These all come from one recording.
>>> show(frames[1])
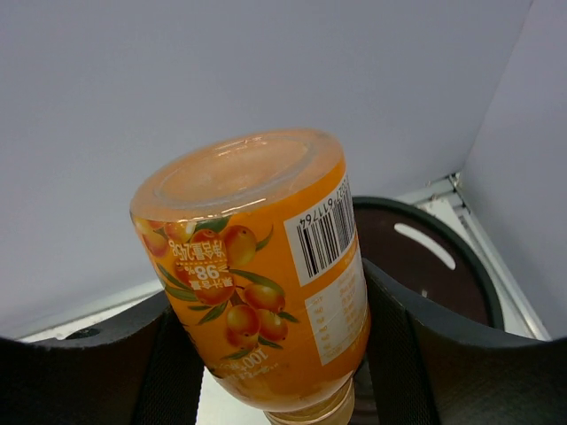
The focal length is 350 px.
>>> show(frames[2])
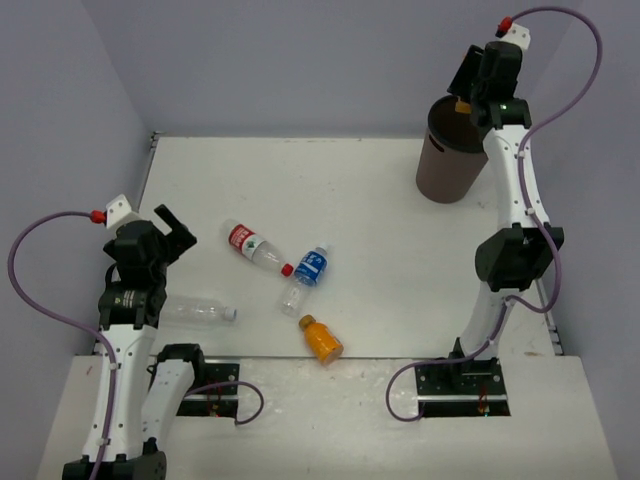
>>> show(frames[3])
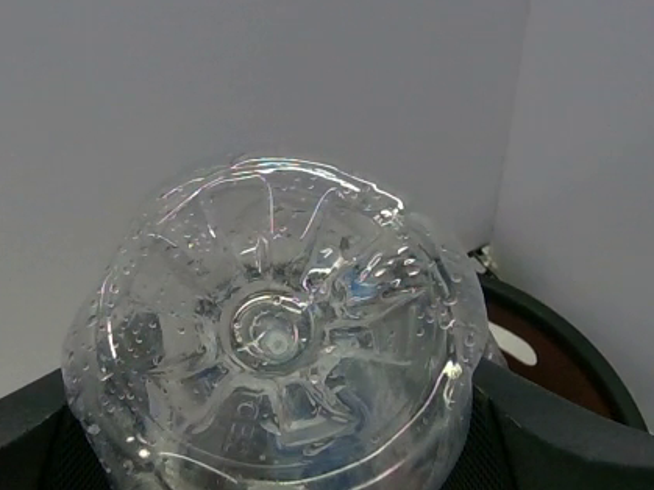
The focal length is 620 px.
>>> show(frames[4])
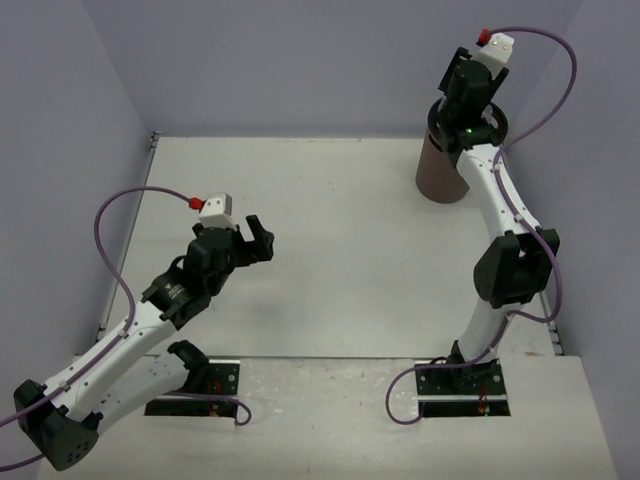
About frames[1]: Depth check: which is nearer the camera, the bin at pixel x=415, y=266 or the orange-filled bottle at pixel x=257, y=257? The orange-filled bottle.
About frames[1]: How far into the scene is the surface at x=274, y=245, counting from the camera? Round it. 0.07 meters.
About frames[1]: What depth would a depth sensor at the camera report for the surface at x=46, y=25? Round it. 0.25 meters.
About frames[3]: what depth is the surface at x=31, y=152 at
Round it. 0.33 meters.
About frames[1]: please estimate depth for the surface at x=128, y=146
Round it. 0.36 meters.
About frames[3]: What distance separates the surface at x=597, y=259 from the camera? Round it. 0.52 meters.
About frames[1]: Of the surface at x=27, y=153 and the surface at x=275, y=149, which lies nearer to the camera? The surface at x=275, y=149.
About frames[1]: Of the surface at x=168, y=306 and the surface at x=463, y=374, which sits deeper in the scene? The surface at x=168, y=306.
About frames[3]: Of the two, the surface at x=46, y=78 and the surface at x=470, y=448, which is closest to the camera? The surface at x=470, y=448.
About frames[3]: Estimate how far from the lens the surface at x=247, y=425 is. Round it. 0.09 meters.
